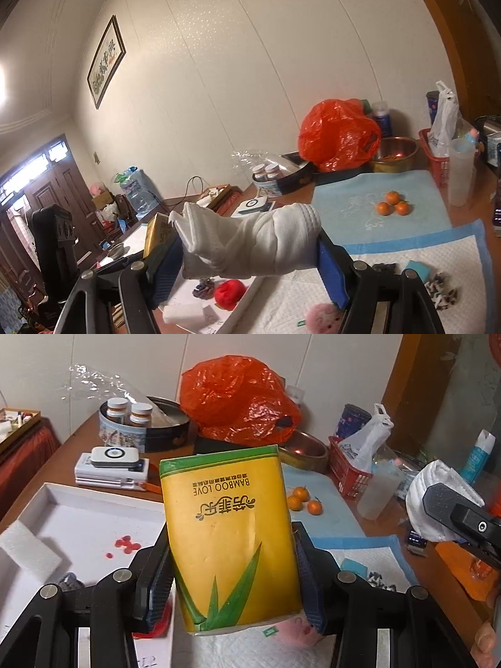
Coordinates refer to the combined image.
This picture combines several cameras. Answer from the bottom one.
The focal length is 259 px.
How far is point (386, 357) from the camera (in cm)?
81.1
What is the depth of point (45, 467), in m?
0.45
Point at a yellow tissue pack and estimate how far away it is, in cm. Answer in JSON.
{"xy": [228, 540], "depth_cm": 9.1}
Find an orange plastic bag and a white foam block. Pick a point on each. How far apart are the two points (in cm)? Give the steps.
Orange plastic bag: at (241, 402), depth ≈ 62.1 cm
White foam block: at (29, 548), depth ≈ 25.1 cm
Offset across the image ≈ 39.4 cm
Depth offset = 62.1 - 25.1 = 37.0 cm
Total distance = √(offset across the image² + depth offset²) = √(39.4² + 37.0²) = 54.0 cm
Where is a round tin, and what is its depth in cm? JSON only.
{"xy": [144, 432], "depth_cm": 57.6}
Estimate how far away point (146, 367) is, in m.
0.75
